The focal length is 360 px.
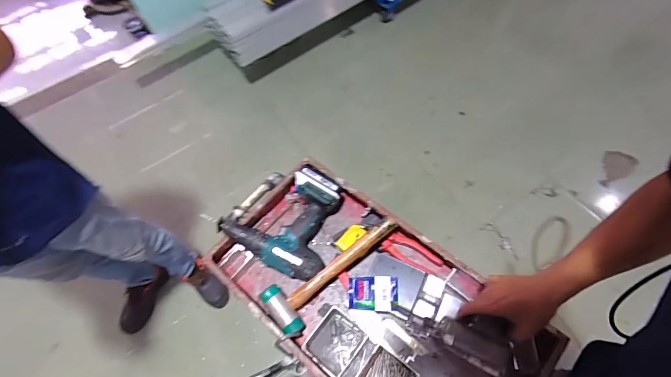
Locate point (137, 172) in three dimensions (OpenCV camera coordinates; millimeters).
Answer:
(-884, -72, 1597)

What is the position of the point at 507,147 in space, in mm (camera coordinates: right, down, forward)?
(850, -201, 1769)

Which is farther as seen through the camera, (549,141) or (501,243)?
(549,141)

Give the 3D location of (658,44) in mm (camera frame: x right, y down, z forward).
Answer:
(1428, -638, 1582)

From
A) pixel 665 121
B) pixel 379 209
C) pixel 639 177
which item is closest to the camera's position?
pixel 379 209

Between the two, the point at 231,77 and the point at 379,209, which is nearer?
the point at 379,209

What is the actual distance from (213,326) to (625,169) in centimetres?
178.1

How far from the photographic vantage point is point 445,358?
2.291ft

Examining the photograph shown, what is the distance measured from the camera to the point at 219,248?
31.46 inches

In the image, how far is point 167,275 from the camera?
55.30 inches

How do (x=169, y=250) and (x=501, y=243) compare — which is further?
(x=501, y=243)

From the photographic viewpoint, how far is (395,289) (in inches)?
28.35

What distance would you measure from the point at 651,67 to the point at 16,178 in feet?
7.605

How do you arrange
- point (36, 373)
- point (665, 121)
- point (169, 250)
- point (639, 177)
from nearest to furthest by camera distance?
point (169, 250)
point (36, 373)
point (639, 177)
point (665, 121)

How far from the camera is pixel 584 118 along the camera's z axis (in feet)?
5.735

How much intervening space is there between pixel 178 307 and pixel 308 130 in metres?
1.021

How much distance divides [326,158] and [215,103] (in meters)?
0.815

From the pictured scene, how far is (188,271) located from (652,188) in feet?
4.453

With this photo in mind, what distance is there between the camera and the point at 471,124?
172.8 centimetres

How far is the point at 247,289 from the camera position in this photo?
31.57 inches

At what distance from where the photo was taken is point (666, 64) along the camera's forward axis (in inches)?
63.72

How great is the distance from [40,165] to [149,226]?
1.347 ft

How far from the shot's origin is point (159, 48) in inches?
80.37
